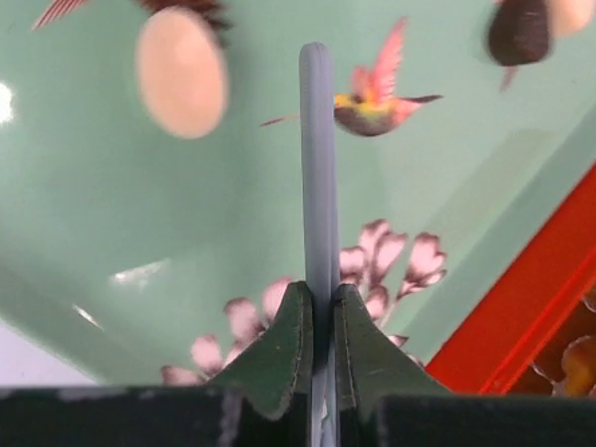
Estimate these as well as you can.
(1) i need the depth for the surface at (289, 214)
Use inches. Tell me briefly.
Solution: Maybe 8.5 inches.
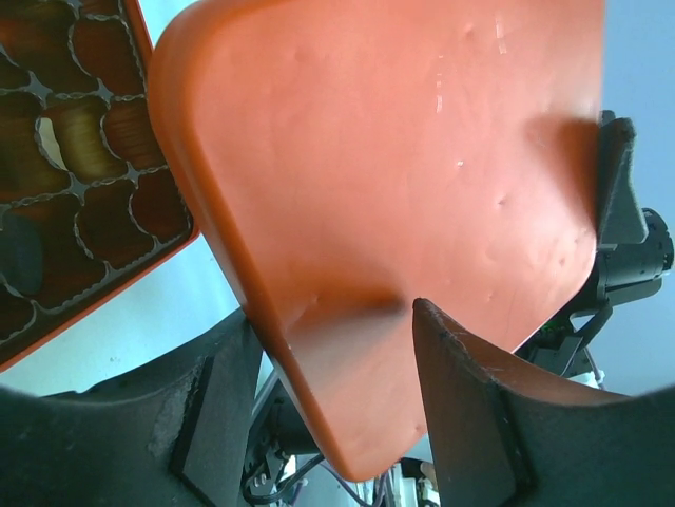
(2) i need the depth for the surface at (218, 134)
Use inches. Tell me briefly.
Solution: Maybe 3.6 inches.
